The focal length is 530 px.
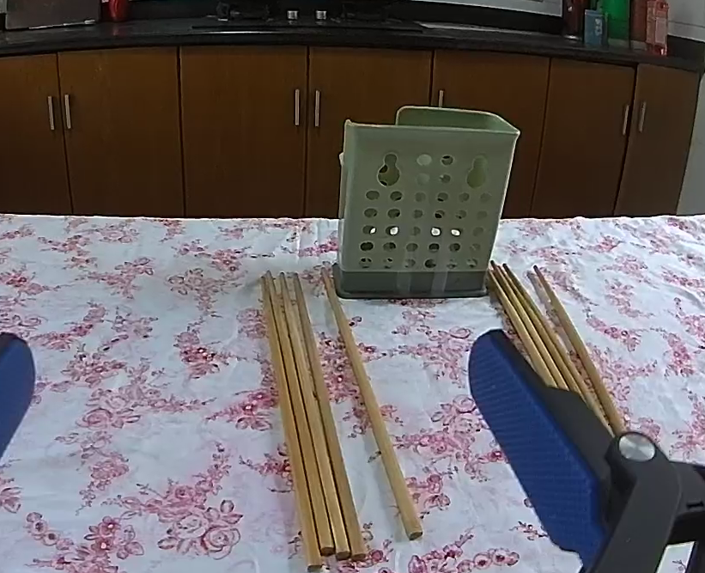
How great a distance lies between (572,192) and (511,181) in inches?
10.18

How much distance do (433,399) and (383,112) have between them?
130.1 centimetres

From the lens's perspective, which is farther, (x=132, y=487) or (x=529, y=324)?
(x=529, y=324)

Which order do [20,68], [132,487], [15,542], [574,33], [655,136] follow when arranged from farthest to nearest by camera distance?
[574,33] > [655,136] > [20,68] > [132,487] > [15,542]

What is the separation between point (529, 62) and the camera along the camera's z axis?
4.852 ft

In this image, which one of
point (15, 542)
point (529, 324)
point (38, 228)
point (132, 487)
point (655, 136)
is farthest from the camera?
point (655, 136)

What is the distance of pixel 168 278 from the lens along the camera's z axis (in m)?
0.42

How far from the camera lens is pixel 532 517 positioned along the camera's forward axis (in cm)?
24.6

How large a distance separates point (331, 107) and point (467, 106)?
422mm

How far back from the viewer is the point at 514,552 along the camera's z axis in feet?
0.75

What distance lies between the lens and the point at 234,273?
43.8 centimetres

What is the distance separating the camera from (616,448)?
79 mm

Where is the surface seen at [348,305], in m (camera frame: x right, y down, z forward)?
(-0.003, 0.015, 0.410)

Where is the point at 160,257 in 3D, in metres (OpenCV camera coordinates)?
(-0.170, -0.024, 0.448)

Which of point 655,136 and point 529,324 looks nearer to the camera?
point 529,324

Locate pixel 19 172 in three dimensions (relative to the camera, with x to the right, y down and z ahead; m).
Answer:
(-1.038, -0.332, 1.390)

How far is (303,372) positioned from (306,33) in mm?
1259

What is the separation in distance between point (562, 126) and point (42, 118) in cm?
166.0

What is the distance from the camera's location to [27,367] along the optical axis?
101 millimetres

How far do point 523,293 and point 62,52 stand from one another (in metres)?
1.42

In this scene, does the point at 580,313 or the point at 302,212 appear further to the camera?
the point at 302,212

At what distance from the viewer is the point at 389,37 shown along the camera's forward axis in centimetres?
138.0

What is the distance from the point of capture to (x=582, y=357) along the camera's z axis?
1.183ft
